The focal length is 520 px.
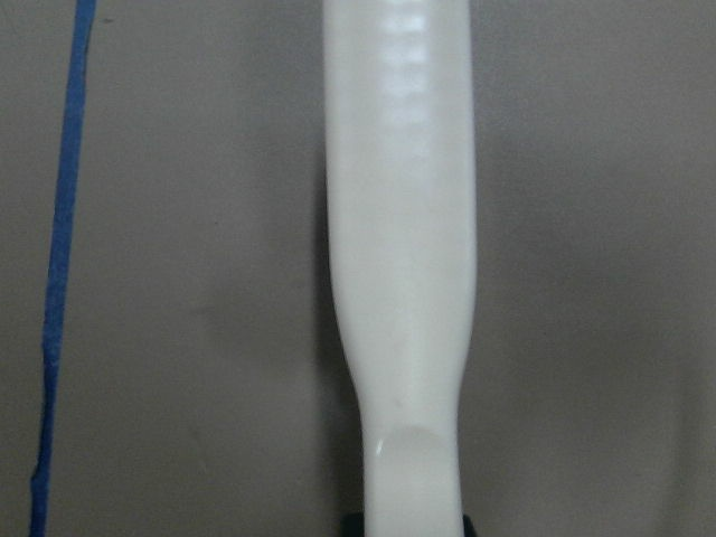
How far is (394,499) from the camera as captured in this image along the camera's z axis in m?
0.130

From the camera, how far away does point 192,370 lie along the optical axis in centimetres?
24.6

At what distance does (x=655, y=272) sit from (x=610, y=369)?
49mm

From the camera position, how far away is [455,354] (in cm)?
13.8

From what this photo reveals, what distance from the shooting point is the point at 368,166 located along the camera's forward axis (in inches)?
5.43

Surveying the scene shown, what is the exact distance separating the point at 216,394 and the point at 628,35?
0.835 ft

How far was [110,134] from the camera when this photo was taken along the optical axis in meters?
0.249

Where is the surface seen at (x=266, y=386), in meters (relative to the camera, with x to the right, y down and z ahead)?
(-0.044, 0.056, 0.244)

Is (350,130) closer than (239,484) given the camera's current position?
Yes

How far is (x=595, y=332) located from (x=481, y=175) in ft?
0.294

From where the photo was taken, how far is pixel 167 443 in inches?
9.68

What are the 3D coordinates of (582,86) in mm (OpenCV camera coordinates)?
(103, -83, 239)

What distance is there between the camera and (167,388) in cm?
24.6

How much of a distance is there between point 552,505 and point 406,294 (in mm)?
163

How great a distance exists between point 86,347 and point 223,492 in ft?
0.313

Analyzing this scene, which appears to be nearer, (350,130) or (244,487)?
(350,130)

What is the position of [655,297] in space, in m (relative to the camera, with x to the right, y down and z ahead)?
(0.135, 0.014, 0.236)

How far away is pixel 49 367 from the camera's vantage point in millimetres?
249

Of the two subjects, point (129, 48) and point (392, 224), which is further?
point (129, 48)

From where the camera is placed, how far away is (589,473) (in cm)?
23.6
